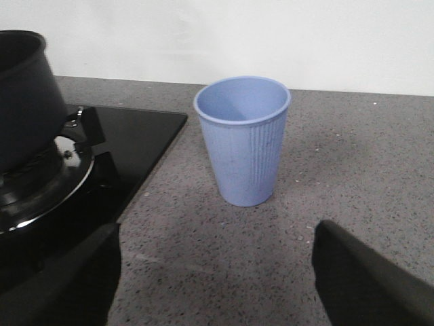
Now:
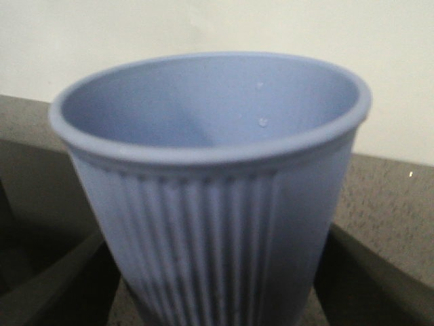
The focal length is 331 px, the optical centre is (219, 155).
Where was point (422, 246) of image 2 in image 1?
[310, 132]
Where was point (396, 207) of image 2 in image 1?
[302, 115]
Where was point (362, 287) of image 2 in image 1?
on the gripper
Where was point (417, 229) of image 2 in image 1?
[310, 124]
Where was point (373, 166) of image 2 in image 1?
[296, 93]
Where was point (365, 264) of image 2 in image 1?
on the gripper
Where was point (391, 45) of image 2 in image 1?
[298, 16]
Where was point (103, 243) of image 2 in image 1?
on the gripper
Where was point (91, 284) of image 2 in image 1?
on the gripper
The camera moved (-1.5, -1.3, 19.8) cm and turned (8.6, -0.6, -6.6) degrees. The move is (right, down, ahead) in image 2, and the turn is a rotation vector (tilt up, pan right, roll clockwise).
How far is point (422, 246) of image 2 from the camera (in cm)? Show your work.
Match in image 1: (310, 132)
Lens distortion: small
Without the rotation = (310, 132) rotated by (-8.6, 0.6, 6.6) degrees = (313, 193)
Disparity in x = 313 - 422 = -109 px
Pixels from centre = 313 - 219 = 94 px
Depth = (focal length * move right - pixels from centre * move ahead) / disparity = (331 * (-1.5) - 94 * 19.8) / (-109) = (-496.5 - 1861.2) / (-109) = -2357.7 / (-109) = 21.6 cm
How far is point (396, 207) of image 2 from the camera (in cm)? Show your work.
Match in image 1: (302, 115)
Lens distortion: small
Without the rotation = (302, 115) rotated by (-8.6, 0.6, 6.6) degrees = (306, 175)
Disparity in x = 306 - 396 = -90 px
Pixels from centre = 306 - 219 = 87 px
Depth = (focal length * move right - pixels from centre * move ahead) / disparity = (331 * (-1.5) - 87 * 19.8) / (-90) = (-496.5 - 1722.6) / (-90) = -2219.1 / (-90) = 24.7 cm
